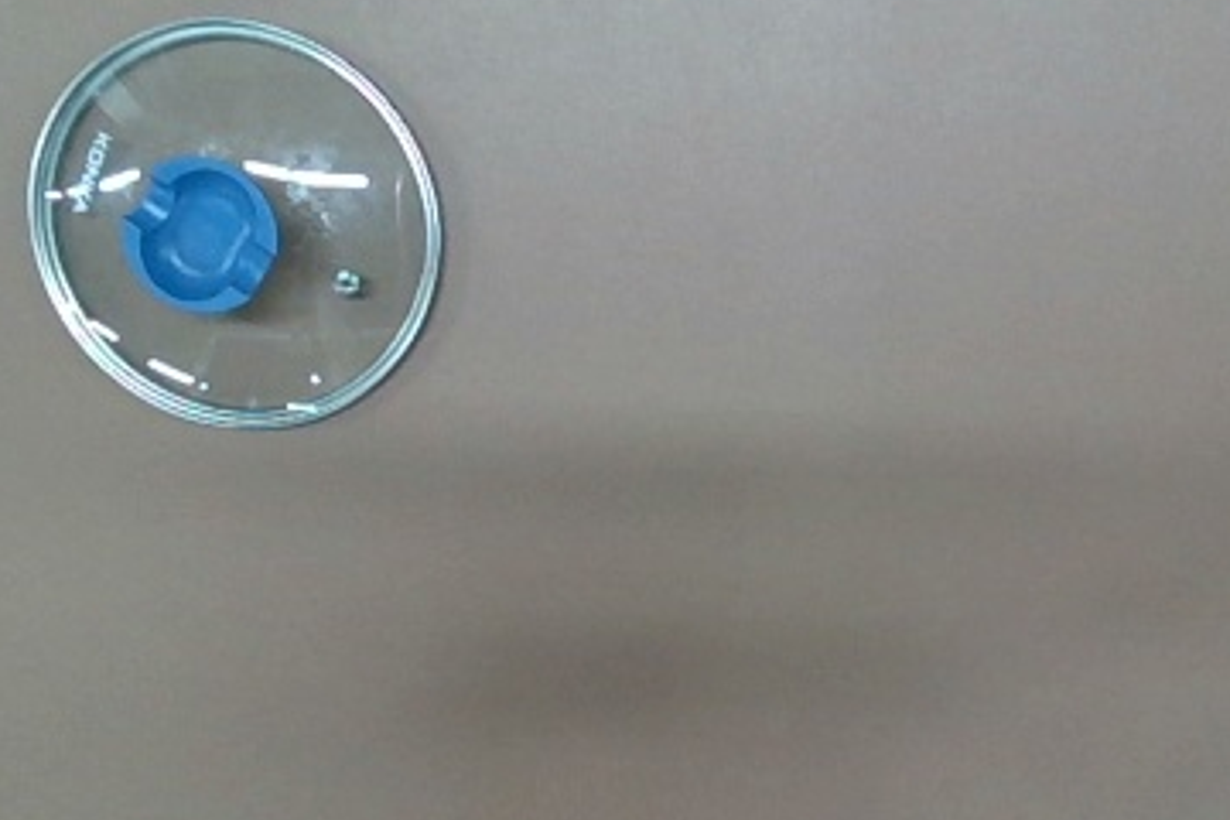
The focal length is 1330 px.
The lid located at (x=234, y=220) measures 6.8 in across.
